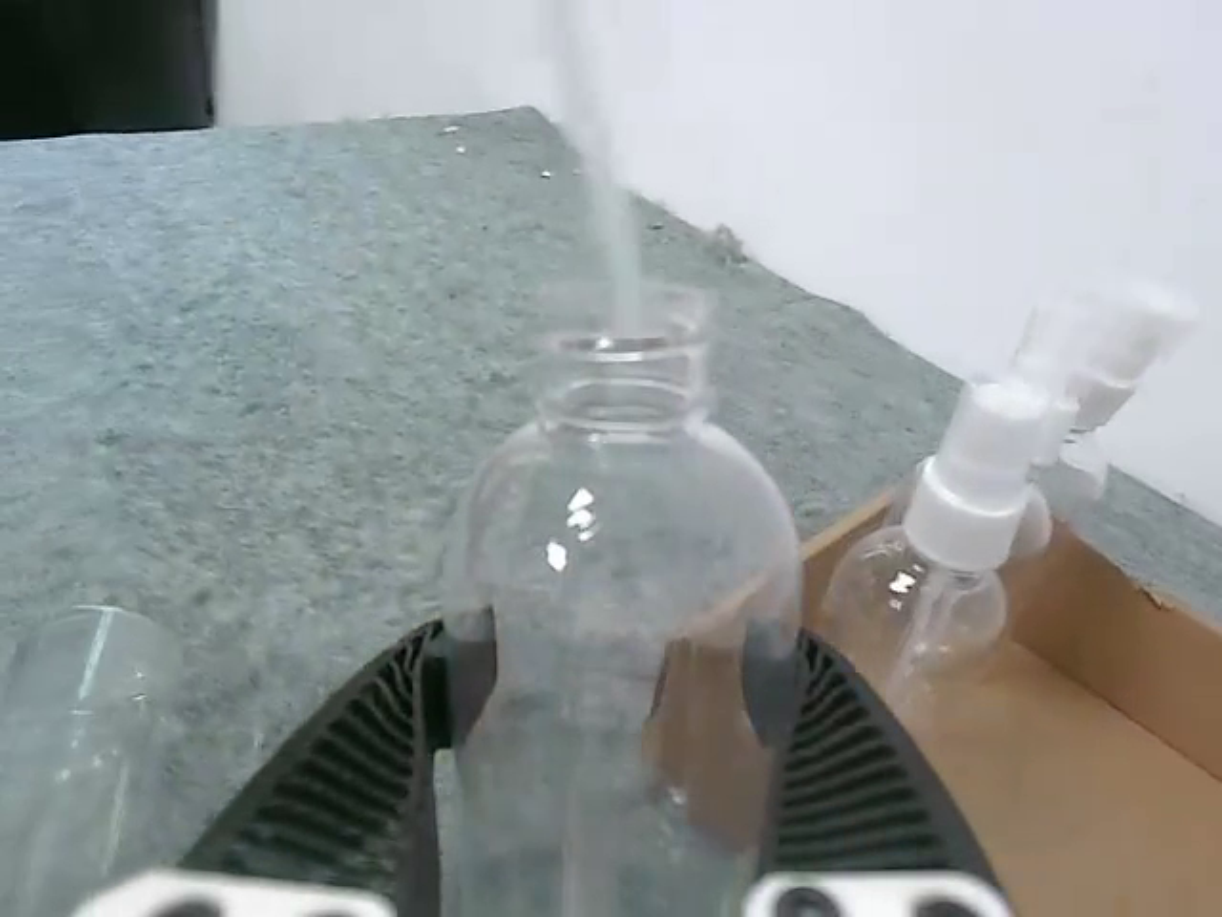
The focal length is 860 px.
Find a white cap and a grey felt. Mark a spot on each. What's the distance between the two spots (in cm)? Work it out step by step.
White cap: pixel (969, 497), depth: about 18.8 cm
Grey felt: pixel (264, 348), depth: about 38.1 cm
Difference in the image plane: about 23.5 cm
Depth difference = 38.1 - 18.8 = 19.3 cm
Distance = sqrt(difference in the image plane^2 + depth difference^2) = sqrt(23.5^2 + 19.3^2) = 30.4 cm
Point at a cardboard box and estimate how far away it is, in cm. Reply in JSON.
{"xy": [1079, 759], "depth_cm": 26.7}
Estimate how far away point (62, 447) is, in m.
0.318
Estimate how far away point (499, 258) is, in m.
0.470
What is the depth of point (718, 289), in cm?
49.4
